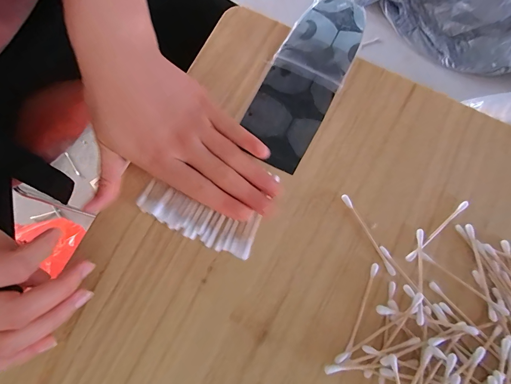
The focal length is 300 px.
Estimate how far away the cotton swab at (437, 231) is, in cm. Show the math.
Endpoints: (406, 261), (468, 201)
True span ~ 6.8 cm
Span in pixels = sqrt((468 - 406)**2 + (261 - 201)**2) = 86 px
Depth = focal length * true span / span in pixels = 300 * 6.8 / 86 = 23.7 cm
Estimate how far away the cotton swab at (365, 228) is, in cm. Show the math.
Endpoints: (342, 194), (394, 275)
True span ~ 7.6 cm
Span in pixels = sqrt((394 - 342)**2 + (275 - 194)**2) = 96 px
Depth = focal length * true span / span in pixels = 300 * 7.6 / 96 = 23.8 cm
